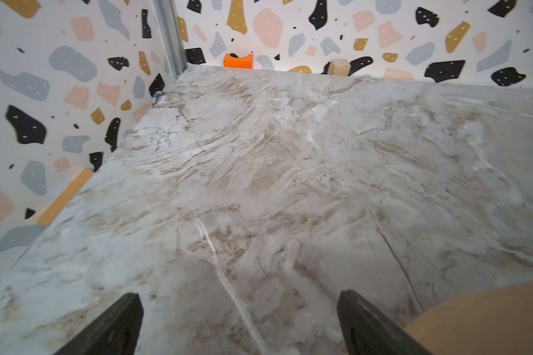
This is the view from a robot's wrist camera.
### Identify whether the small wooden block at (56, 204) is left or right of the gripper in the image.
Left

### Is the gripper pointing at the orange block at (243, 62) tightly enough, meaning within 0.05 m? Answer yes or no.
No

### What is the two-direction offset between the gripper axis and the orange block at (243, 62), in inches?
0.2 in to the right and 4.5 in up

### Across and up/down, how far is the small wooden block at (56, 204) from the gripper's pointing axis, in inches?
9.2 in to the left and 1.8 in down

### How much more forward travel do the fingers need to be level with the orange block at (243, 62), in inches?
16.3 in

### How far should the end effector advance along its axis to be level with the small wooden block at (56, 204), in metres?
0.158 m

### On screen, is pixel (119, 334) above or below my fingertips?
Below

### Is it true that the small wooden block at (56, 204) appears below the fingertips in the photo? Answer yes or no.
No

